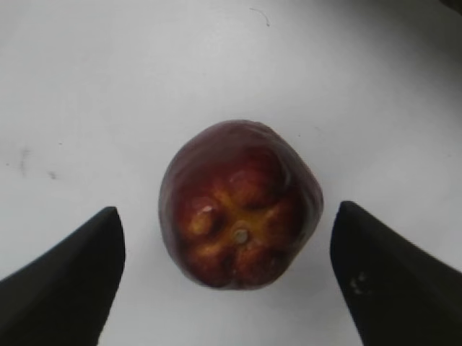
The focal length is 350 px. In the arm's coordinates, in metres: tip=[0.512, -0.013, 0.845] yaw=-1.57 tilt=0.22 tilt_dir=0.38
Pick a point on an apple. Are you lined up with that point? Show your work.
Apple: pixel (240, 202)
Spot straight below the gripper: (229, 234)
Gap right in the picture ~ 0.004 m
Gap up in the picture ~ 0.013 m
Picture right, in the arm's axes = (cos(yaw), sin(yaw)) = (cos(-1.57), sin(-1.57)) = (0.001, -1.000)
Picture up, in the arm's axes = (-sin(yaw), cos(yaw)) = (1.000, 0.001)
Move = gap right * picture right + gap up * picture up = 0.004 * (0.001, -1.000) + 0.013 * (1.000, 0.001) = (0.013, -0.004) m
Target = tip + move = (0.512, -0.013) + (0.013, -0.004) = (0.525, -0.017) m
Length of the move = sqrt(0.013**2 + (-0.004)**2) = 0.014 m
Lined up (within 0.02 m)? 0.014 < 0.02, so yes
